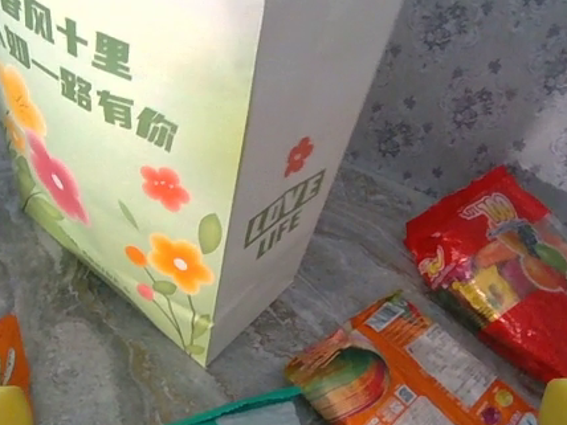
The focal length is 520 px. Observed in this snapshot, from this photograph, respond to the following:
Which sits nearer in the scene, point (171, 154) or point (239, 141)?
point (239, 141)

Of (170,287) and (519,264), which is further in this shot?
(519,264)

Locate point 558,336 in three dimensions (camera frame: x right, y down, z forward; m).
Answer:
(0.205, 0.093, 0.384)

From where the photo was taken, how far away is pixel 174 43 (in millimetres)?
206

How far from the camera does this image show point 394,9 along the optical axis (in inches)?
10.50

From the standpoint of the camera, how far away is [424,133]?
1.777 ft

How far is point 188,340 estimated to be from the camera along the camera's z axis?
0.353m

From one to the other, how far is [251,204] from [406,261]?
0.252 metres

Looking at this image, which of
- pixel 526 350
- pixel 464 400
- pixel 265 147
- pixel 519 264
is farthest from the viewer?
pixel 519 264

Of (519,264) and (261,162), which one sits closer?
(261,162)

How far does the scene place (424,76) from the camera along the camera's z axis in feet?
1.655

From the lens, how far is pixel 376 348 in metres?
0.374

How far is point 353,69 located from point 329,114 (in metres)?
0.028

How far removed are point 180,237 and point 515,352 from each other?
0.282 metres

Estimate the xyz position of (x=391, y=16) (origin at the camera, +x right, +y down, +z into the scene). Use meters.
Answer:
(0.056, -0.102, 0.270)

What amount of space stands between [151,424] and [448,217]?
0.288 m

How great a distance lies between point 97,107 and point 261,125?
0.276 feet

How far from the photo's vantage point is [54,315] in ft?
1.207

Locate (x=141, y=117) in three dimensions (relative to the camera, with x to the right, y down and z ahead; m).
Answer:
(-0.066, -0.044, 0.241)

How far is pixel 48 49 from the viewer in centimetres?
24.6

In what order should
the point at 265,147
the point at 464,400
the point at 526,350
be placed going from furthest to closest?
the point at 526,350 → the point at 464,400 → the point at 265,147

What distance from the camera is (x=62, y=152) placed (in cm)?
29.9

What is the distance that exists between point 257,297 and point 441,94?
28.4 centimetres
